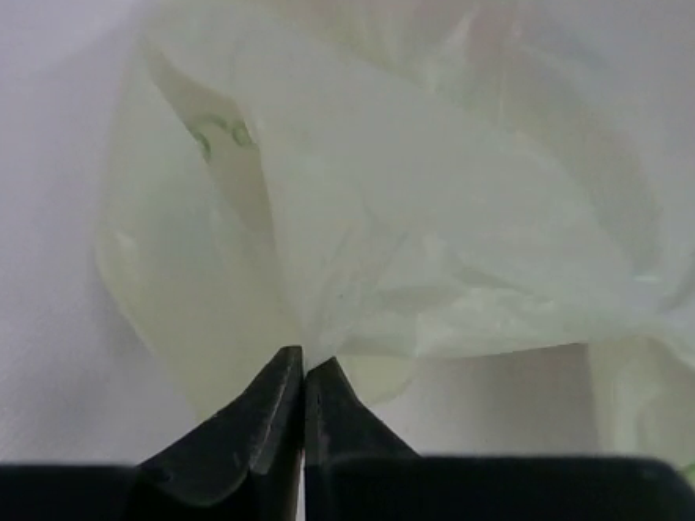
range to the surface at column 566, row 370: 316 mm
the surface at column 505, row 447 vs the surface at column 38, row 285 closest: the surface at column 38, row 285
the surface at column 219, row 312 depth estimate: 248 mm
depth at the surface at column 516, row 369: 310 mm
